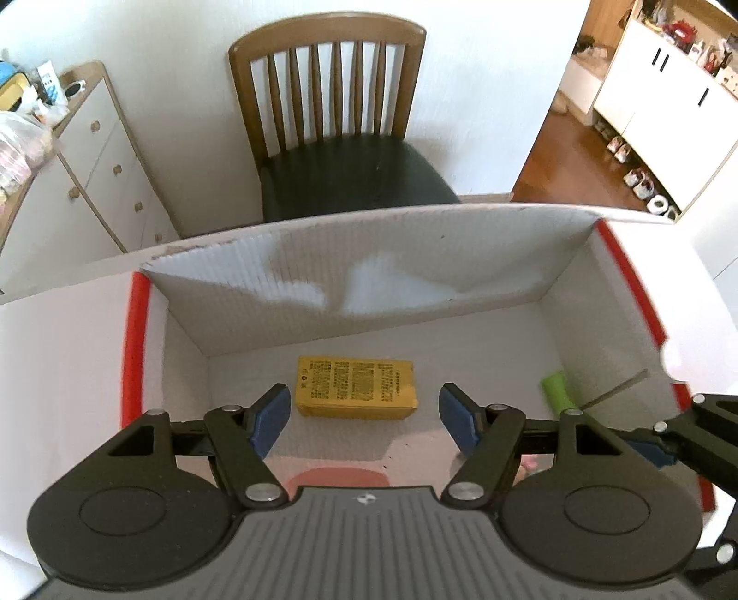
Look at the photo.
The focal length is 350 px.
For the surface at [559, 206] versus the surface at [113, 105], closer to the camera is the surface at [559, 206].
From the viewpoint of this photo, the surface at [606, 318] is 0.19 metres away.
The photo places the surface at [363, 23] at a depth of 0.58 metres.
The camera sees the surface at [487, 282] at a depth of 0.22 metres.
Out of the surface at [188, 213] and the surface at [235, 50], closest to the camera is the surface at [235, 50].
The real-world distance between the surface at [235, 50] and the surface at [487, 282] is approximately 0.68 metres.
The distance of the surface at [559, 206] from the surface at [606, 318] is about 0.08 metres.
